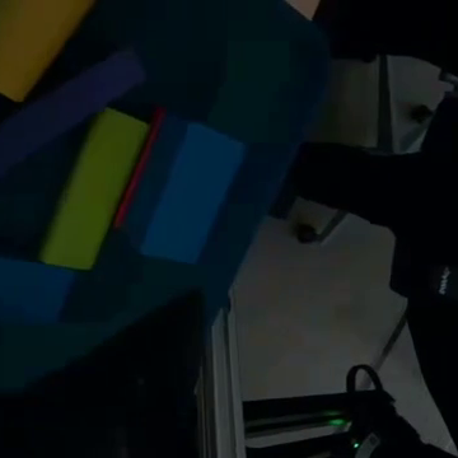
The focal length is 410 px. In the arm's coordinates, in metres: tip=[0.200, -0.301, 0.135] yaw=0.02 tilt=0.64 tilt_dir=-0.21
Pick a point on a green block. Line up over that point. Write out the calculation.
Green block: at (117, 135)
Where the gripper would land: (176, 202)
Error right in the picture ≈ -0.012 m
Error up in the picture ≈ 0.024 m
Picture right, in the arm's axes = (cos(yaw), sin(yaw)) = (cos(0.02), sin(0.02)) = (1.000, 0.020)
Picture up, in the arm's axes = (-sin(yaw), cos(yaw)) = (-0.020, 1.000)
Move = error right · picture right + error up · picture up = -0.012 · (1.000, 0.020) + 0.024 · (-0.020, 1.000) = (-0.012, 0.024) m
New position = tip + move = (0.200, -0.301) + (-0.012, 0.024) = (0.188, -0.277) m
Length of the move = √((-0.012)² + 0.024²) = 0.027 m
Already lined up (within 0.02 m)? 0.027 ≥ 0.02, so no
